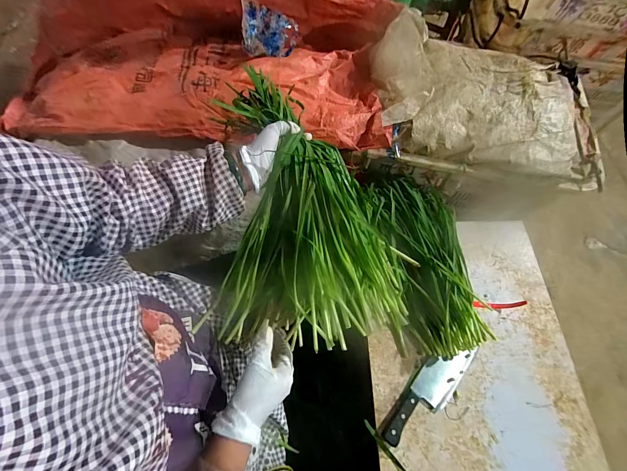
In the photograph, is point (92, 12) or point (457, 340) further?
point (92, 12)

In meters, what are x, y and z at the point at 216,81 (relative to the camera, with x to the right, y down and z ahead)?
(-0.227, -0.360, 0.700)

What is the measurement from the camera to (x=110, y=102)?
0.674 m

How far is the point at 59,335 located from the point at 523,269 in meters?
0.805

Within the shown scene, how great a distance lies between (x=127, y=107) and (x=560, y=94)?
1038 millimetres

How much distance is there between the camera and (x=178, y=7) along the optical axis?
0.782 m

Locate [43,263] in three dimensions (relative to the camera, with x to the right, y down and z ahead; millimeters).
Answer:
(-192, 20, 212)

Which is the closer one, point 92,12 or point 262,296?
point 262,296

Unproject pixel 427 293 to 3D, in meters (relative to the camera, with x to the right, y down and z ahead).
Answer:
(0.230, 0.118, 0.604)

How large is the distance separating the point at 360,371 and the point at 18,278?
2.193ft

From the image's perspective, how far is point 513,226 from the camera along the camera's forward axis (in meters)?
0.713

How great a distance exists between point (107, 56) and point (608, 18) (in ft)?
4.540

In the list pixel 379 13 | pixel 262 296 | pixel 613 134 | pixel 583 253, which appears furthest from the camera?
pixel 613 134

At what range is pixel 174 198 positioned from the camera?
406 mm

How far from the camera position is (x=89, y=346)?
0.228m

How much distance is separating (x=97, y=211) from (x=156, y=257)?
32.8 centimetres

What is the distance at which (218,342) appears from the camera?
0.475m

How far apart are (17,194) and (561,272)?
1326mm

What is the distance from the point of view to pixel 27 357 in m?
0.189

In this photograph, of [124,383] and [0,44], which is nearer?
[124,383]

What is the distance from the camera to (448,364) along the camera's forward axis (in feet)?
1.937

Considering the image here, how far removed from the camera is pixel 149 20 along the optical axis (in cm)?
81.5

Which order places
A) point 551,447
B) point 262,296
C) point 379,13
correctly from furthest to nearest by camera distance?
point 379,13
point 551,447
point 262,296
